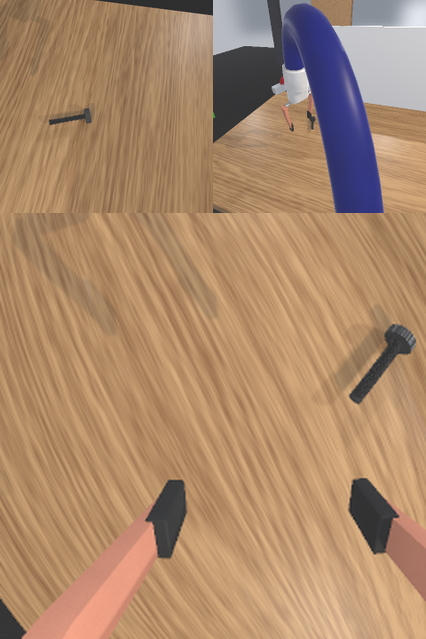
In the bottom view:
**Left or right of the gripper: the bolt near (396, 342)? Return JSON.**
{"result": "right"}

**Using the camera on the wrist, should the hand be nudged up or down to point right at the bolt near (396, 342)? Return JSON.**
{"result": "up"}

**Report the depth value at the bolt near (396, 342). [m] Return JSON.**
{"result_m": 0.241}

